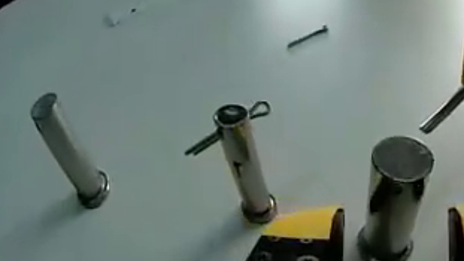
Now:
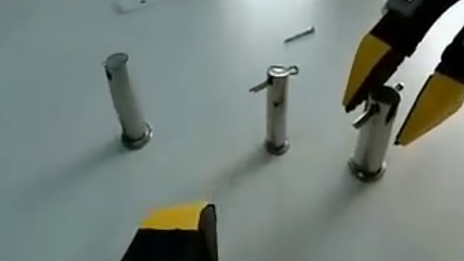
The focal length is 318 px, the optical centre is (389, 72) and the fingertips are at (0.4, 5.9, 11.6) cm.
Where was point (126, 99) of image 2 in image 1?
[67, 151]
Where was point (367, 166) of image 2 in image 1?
[387, 247]
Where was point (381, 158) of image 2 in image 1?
[406, 235]
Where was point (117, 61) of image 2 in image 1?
[43, 108]
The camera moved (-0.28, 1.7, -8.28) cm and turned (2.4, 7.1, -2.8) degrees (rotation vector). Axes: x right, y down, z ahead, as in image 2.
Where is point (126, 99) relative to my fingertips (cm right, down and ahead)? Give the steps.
Match in image 1: (67, 151)
Lens distortion: too large to triangulate
Depth by eye ≈ 15.0 cm
Right of the camera ≈ -16.8 cm
Down from the camera ≈ 1.7 cm
Offset = (right, down, depth) − fingertips = (-16.8, 1.7, 15.0) − (0.4, 5.9, 11.6) = (-17.2, -4.2, 3.4) cm
Between the fingers? no
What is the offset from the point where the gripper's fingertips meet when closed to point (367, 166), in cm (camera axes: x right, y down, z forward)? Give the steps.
Match in image 1: (387, 247)
Lens distortion: too large to triangulate
Depth by eye ≈ 19.9 cm
Right of the camera ≈ -1.4 cm
Down from the camera ≈ 6.1 cm
Offset = (right, down, depth) − fingertips = (-1.4, 6.1, 19.9) − (0.4, 5.9, 11.6) = (-1.8, 0.2, 8.3) cm
Between the fingers? no
